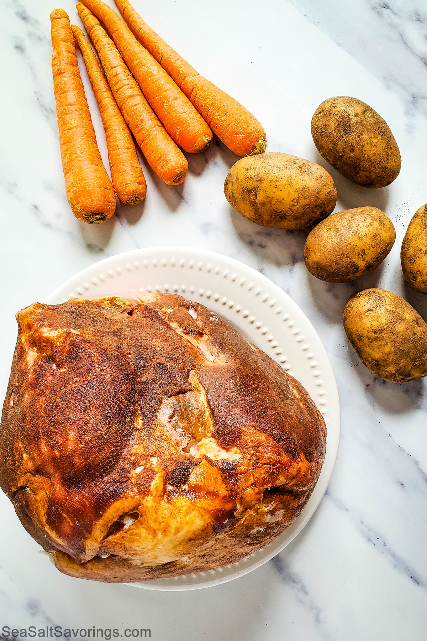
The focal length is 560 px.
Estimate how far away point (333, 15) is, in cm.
48.7
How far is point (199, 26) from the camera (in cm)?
49.0
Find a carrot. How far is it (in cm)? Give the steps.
Position in the image: (77, 130)
Edge pixels: (54, 9), (95, 220)
Size in the image = √((95 − 54)² + (220 − 9)²) = 215 px
True size ≈ 18.2 cm
Distance from the camera = focal length × true size ÷ size in the image = 560 × 18.2 ÷ 215 = 47.4 cm
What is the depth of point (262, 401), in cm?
35.2
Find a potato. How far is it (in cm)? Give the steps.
Position in the image: (280, 190)
Edge pixels: (225, 181), (335, 199)
Size in the image = √((335 − 225)² + (199 − 181)²) = 111 px
True size ≈ 8.8 cm
Distance from the camera = focal length × true size ÷ size in the image = 560 × 8.8 ÷ 111 = 44.4 cm
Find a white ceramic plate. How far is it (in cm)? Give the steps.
Position in the image: (253, 323)
Edge pixels: (176, 246), (306, 521)
Size in the image = √((306 − 176)² + (521 − 246)²) = 304 px
True size ≈ 24.7 cm
Distance from the camera = focal length × true size ÷ size in the image = 560 × 24.7 ÷ 304 = 45.5 cm
